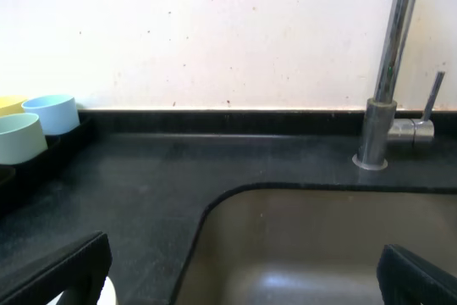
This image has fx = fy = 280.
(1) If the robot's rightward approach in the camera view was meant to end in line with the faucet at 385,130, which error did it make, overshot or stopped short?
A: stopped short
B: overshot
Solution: A
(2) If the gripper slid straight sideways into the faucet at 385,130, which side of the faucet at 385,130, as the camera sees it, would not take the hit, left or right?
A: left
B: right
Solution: B
